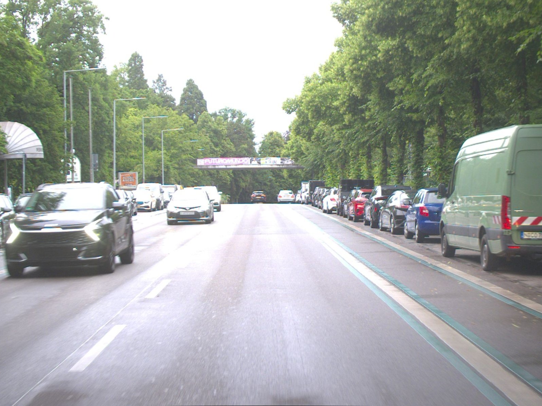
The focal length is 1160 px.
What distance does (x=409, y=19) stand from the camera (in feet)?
112

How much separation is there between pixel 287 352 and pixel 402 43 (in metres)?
32.4

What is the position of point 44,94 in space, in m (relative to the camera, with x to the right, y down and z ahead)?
(-11.90, -5.69, 60.98)

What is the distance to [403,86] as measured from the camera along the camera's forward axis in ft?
177

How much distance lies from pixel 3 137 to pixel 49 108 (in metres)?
13.1

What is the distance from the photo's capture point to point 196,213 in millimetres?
48153

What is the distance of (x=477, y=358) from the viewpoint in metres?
10.5

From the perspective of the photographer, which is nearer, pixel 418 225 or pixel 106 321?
pixel 106 321

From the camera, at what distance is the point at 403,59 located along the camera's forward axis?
159 ft

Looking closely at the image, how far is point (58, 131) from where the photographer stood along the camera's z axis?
6161 cm

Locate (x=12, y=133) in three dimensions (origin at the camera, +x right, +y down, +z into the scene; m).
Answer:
(-11.09, -2.95, 49.54)

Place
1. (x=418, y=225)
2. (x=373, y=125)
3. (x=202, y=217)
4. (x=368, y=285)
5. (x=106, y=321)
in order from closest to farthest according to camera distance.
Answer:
(x=106, y=321), (x=368, y=285), (x=418, y=225), (x=202, y=217), (x=373, y=125)

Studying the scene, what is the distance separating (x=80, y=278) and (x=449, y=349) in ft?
32.7

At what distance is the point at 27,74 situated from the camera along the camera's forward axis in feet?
183

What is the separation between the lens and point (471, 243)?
77.8 ft

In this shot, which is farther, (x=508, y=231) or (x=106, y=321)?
(x=508, y=231)

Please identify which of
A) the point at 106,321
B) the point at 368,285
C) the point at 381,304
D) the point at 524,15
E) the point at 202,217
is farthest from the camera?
the point at 202,217

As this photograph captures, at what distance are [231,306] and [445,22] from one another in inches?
807

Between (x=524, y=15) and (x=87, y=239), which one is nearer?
(x=87, y=239)

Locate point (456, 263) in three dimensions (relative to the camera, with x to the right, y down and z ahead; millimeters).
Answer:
(3786, 1223, 23798)

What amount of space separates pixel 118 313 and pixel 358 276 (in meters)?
6.96

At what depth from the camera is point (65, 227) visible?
2035 cm

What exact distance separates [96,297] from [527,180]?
792cm
